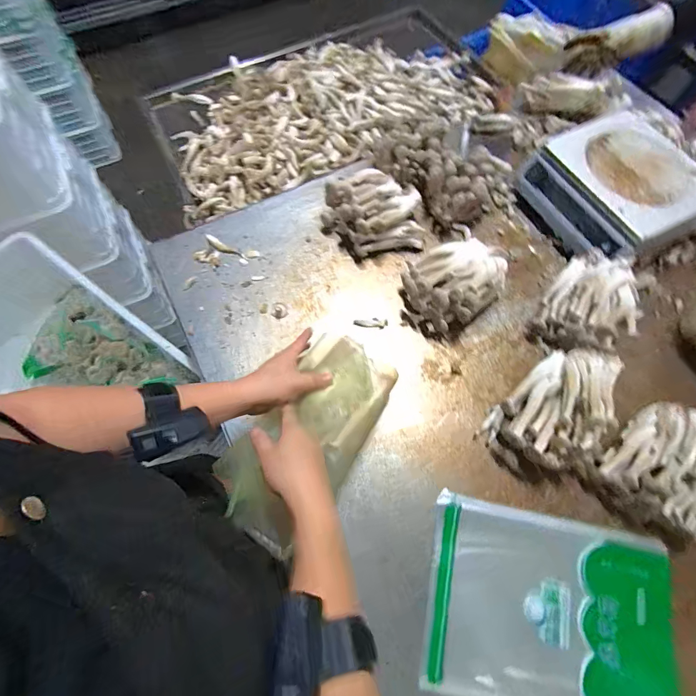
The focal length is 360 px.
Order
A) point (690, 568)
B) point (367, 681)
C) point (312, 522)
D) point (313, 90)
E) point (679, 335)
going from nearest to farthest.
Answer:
point (367, 681)
point (312, 522)
point (690, 568)
point (679, 335)
point (313, 90)

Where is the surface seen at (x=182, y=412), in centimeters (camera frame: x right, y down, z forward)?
(-17.6, 6.9, 38.4)

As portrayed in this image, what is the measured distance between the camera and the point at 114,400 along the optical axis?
0.369 m

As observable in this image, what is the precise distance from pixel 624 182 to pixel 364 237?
0.461 m

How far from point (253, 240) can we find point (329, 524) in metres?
0.548

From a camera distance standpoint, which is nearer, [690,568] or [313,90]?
[690,568]

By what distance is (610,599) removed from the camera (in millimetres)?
473

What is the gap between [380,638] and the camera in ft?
1.499

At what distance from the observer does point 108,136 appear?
68.08 inches

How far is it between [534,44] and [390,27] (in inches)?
19.21

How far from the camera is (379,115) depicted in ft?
3.080

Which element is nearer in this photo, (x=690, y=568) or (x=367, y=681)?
(x=367, y=681)

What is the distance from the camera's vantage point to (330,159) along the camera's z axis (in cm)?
88.7

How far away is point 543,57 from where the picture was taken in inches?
41.60

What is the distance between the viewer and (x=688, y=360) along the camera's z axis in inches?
23.76

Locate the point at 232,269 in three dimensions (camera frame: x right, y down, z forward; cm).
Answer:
(-21.7, -14.7, 67.6)

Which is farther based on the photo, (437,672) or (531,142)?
(531,142)

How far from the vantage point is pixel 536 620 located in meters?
0.467

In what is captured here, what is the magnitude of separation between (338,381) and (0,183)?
2.686 feet

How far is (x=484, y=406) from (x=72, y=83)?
6.731ft

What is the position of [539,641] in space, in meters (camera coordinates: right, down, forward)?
(0.244, 0.373, 0.458)

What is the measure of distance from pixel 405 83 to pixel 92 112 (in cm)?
145.2

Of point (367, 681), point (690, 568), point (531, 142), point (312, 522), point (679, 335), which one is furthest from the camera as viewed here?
point (531, 142)
